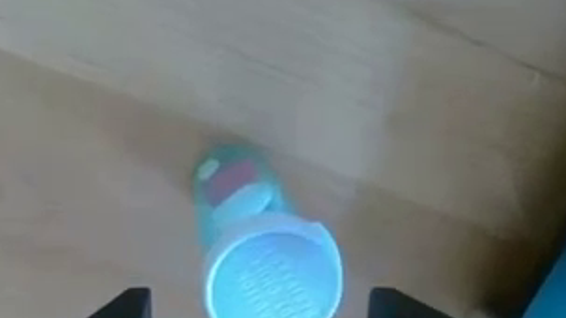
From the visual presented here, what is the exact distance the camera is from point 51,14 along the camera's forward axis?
0.143 metres

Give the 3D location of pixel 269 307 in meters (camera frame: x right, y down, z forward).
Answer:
(-0.003, 0.026, 0.104)

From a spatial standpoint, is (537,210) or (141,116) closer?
(141,116)

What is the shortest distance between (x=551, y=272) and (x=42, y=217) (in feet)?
0.461

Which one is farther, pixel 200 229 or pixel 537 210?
pixel 537 210

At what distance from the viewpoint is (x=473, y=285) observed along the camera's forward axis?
0.618 ft

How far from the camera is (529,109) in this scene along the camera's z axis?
174 millimetres

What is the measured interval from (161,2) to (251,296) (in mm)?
80

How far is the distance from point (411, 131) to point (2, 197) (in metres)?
0.113

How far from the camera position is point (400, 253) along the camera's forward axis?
18.0 cm

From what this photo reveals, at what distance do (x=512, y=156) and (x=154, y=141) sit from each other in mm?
101

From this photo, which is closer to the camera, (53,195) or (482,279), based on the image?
(53,195)

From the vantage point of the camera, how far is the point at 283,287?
0.103 meters

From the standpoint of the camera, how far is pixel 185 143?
15.9 cm

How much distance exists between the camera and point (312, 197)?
17.0 cm

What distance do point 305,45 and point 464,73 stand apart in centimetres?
4.4

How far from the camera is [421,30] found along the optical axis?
162mm

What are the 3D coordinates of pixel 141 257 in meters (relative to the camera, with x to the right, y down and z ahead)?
(-0.041, 0.028, 0.166)

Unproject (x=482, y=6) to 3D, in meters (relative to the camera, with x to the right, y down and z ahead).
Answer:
(0.050, -0.039, 0.163)

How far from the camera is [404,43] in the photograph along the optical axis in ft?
0.532

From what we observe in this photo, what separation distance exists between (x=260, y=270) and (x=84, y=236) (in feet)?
0.258
